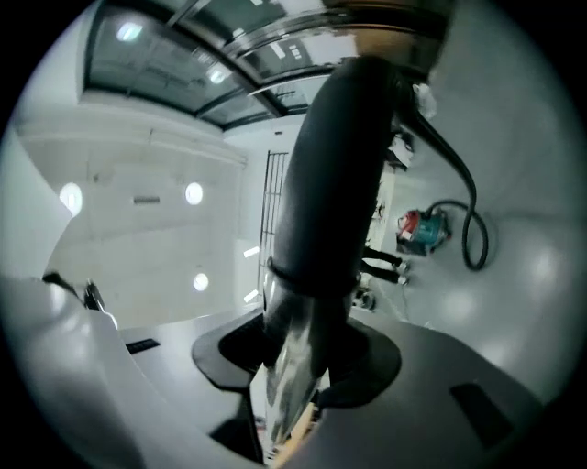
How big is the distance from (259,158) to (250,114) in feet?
5.649

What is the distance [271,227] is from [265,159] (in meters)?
2.421

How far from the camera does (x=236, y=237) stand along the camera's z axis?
5.653 meters

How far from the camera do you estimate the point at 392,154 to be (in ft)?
7.404

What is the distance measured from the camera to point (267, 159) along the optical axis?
173.50 inches

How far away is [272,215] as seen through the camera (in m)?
4.698

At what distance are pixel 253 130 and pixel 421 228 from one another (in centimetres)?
409.0

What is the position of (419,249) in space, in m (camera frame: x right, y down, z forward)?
(1.383, 0.144, 1.266)

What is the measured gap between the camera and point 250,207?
5.021 metres

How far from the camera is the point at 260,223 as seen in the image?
4.940 meters

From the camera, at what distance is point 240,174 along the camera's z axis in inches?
194.09

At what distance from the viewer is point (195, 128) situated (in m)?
2.587

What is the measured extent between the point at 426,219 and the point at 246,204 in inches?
207.37

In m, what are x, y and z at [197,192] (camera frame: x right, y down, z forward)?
(-3.018, -1.340, 3.585)

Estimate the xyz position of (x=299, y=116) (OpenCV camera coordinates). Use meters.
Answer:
(0.052, -2.714, 2.555)

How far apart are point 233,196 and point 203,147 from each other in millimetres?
2228

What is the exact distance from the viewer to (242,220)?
208.24 inches
